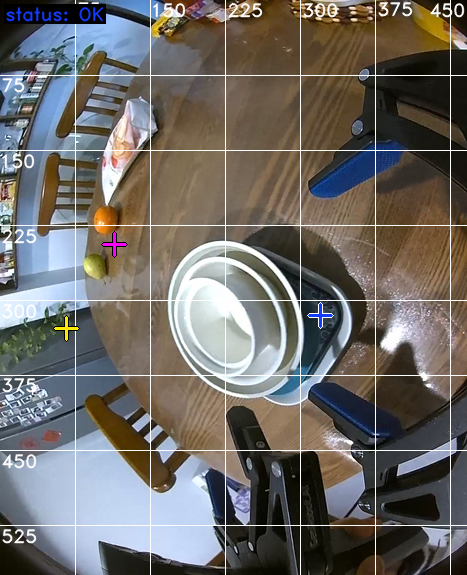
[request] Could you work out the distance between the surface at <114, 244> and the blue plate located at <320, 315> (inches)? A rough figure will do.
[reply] ~18 inches
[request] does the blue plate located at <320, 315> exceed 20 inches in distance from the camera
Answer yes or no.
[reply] no
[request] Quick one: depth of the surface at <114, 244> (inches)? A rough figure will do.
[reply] ~17 inches
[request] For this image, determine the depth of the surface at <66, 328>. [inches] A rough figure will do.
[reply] ~42 inches
